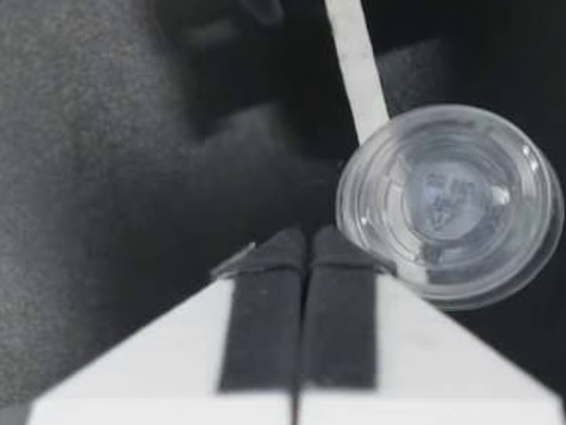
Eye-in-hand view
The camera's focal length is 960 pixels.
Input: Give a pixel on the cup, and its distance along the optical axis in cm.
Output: (451, 202), 21.4 cm
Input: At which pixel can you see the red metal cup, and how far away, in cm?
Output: red metal cup not visible
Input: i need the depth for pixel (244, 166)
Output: approximately 25.6 cm
